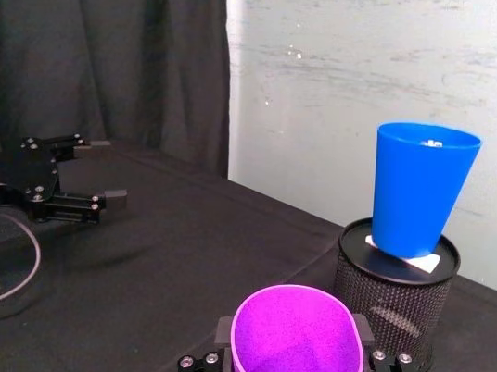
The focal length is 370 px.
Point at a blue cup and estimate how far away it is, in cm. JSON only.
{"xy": [425, 160], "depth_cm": 21.0}
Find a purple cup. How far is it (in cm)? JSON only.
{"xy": [295, 340], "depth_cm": 16.9}
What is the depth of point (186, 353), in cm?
29.0
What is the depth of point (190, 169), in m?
0.652
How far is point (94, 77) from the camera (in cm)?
73.1
